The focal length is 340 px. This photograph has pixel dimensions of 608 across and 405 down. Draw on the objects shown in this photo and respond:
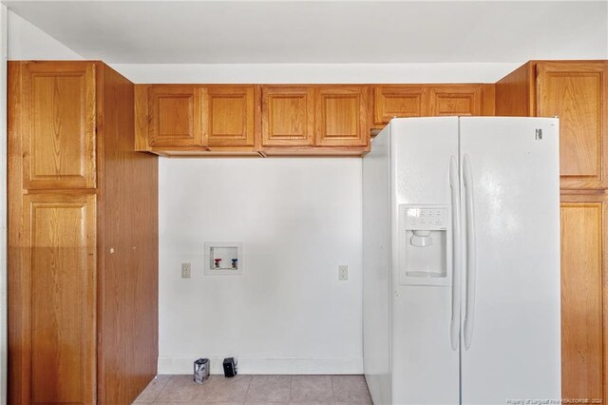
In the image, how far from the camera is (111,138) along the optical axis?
1.97m

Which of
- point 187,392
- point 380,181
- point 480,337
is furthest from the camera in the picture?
point 187,392

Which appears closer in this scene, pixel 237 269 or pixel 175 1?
pixel 175 1

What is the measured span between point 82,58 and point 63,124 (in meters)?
0.82

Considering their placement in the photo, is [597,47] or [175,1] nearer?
[175,1]

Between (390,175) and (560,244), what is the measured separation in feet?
2.99

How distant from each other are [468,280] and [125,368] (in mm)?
2044

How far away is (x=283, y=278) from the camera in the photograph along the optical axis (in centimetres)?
261

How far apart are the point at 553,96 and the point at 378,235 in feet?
3.98

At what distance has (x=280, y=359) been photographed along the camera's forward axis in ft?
8.50

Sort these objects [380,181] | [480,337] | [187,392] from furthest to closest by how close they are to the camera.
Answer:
1. [187,392]
2. [380,181]
3. [480,337]

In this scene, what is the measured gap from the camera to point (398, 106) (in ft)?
7.57

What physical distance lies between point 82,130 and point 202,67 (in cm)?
101

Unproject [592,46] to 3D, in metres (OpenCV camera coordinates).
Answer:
(1.87, -1.01, 2.23)

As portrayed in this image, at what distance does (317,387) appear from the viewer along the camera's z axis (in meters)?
2.40

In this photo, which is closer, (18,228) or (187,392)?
(18,228)

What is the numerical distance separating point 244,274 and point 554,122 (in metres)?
2.13

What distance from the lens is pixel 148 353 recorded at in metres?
2.45

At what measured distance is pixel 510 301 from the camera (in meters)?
1.63

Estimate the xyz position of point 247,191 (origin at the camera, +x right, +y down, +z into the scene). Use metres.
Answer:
(-0.43, -0.08, 2.62)

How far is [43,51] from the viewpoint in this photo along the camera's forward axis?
81.4 inches

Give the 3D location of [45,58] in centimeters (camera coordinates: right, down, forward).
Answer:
(-157, -87, 208)

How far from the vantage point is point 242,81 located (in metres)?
2.51
